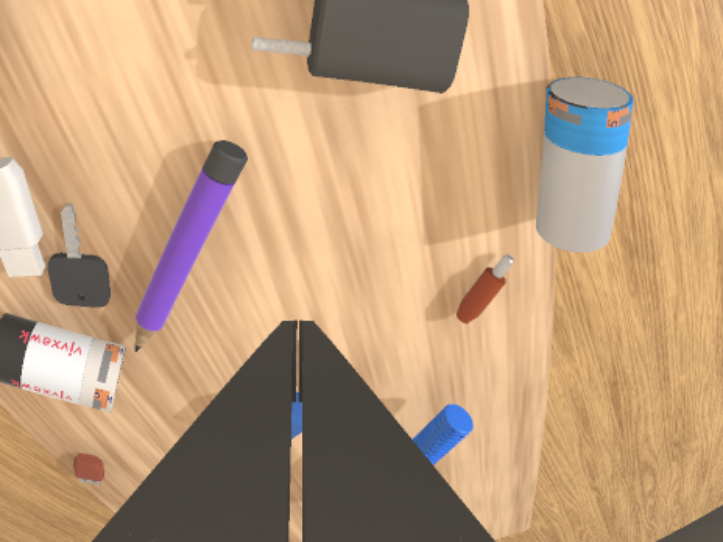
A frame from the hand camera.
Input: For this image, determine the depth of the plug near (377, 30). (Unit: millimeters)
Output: The depth is 151 mm.
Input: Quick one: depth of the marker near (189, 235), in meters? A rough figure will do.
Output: It's roughly 0.20 m from the lens.
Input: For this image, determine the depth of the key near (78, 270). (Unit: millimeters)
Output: 208 mm, roughly.
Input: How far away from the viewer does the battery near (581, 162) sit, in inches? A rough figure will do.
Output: I'd say 7 in.
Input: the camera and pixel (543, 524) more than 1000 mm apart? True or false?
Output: False.
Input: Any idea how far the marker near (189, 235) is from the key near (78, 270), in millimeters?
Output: Approximately 58 mm.
